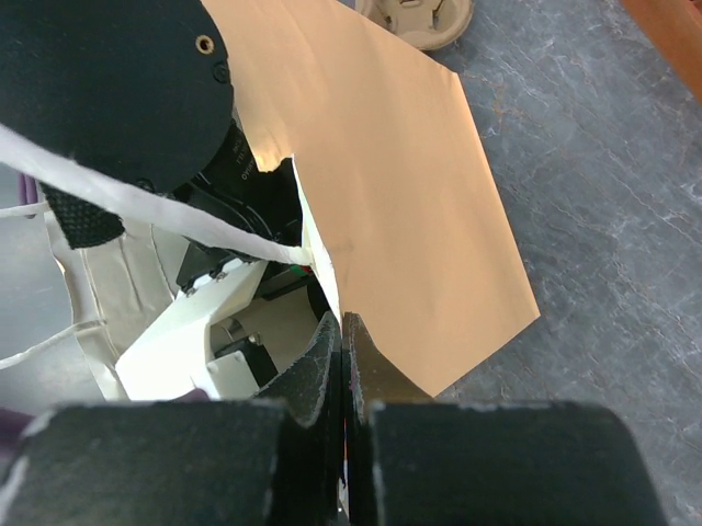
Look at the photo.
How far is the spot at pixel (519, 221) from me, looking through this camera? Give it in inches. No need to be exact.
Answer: 15 inches
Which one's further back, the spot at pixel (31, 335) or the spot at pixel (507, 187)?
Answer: The spot at pixel (31, 335)
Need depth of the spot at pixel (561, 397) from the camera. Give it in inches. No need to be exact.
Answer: 15 inches
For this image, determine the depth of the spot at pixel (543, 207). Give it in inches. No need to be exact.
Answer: 15 inches
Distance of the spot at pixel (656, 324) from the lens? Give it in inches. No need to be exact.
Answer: 14 inches
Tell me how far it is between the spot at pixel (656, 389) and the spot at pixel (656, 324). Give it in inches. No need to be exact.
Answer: 2 inches
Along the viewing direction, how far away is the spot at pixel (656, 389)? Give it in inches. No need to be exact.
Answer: 14 inches
